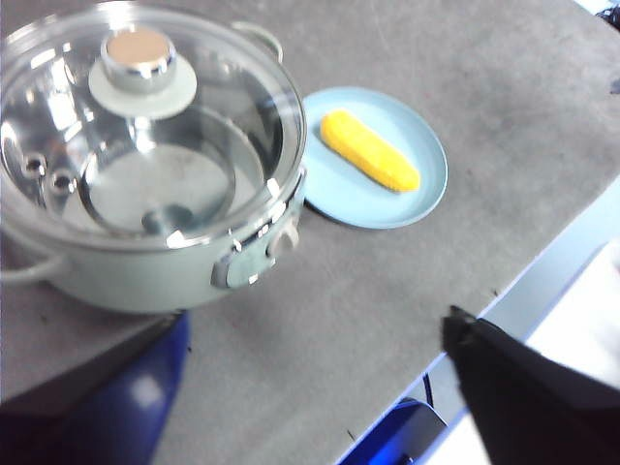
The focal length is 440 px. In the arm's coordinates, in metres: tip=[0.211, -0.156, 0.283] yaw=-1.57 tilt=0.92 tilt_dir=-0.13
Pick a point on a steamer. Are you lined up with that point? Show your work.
Steamer: pixel (146, 281)
Where the gripper would land if it went straight down: (260, 439)
Error right in the image ≈ -0.093 m
Error up in the image ≈ 0.089 m
Image right, in the arm's axes = (cos(yaw), sin(yaw)) = (cos(-1.57), sin(-1.57)) = (0.001, -1.000)
Image up, in the arm's axes = (-sin(yaw), cos(yaw)) = (1.000, 0.001)
Move = error right × image right + error up × image up = -0.093 × (0.001, -1.000) + 0.089 × (1.000, 0.001) = (0.089, 0.093) m
Target = tip + move = (0.211, -0.156) + (0.089, 0.093) = (0.300, -0.063) m
Distance to move = √(0.089² + 0.093²) = 0.129 m
Lined up (within 0.02 m)? 0.129 ≥ 0.02, so no
